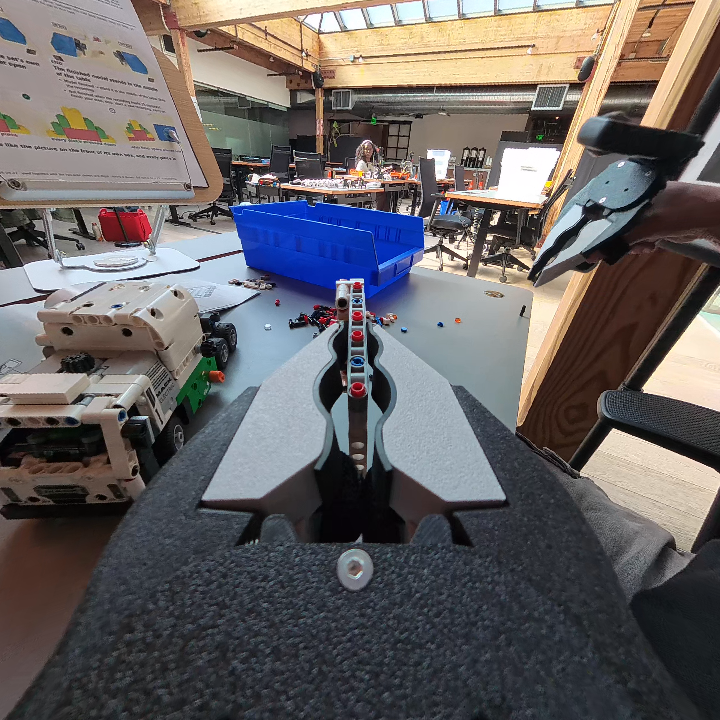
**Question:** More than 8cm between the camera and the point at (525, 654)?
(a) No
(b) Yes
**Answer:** a

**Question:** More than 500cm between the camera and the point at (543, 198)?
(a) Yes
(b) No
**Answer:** b

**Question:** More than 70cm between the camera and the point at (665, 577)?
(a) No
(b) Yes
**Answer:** a

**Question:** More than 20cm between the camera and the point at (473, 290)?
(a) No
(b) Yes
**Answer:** b

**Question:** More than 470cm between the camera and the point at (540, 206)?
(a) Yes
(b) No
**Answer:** b

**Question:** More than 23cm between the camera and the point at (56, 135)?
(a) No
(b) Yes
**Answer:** b

